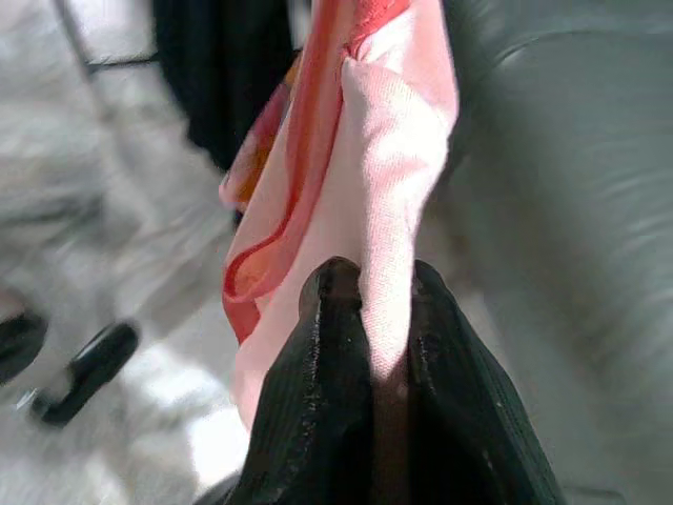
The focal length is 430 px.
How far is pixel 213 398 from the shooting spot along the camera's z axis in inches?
26.67

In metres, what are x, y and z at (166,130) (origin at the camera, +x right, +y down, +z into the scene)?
(-0.355, -0.244, 0.873)

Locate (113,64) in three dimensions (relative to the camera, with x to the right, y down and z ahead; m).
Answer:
(-0.489, -0.399, 0.912)

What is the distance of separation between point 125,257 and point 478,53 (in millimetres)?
676

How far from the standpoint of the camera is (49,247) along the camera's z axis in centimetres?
78.2

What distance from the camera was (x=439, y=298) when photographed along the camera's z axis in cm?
6.8

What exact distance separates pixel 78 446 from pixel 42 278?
12.26 inches

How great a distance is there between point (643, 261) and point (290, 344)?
45.5 cm

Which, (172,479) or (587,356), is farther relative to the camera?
(172,479)

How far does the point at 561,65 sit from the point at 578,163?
4.91 inches

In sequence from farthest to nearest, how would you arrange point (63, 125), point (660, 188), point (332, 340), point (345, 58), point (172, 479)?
point (63, 125) → point (172, 479) → point (660, 188) → point (345, 58) → point (332, 340)

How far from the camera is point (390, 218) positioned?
72 millimetres

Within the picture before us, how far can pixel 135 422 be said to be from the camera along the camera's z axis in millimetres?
652

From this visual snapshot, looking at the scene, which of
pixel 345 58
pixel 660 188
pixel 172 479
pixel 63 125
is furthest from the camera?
pixel 63 125

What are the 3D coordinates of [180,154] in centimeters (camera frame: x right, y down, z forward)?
(-32.2, -19.2, 86.0)

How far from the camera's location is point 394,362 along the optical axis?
0.209ft

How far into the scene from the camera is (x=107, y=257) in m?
0.779

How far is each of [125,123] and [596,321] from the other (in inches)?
35.16

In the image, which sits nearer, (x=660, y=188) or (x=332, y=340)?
(x=332, y=340)

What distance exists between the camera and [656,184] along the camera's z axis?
431 millimetres

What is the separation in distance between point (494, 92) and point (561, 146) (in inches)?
4.43

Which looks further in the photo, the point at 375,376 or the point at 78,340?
the point at 78,340

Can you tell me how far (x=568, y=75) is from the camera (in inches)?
18.92
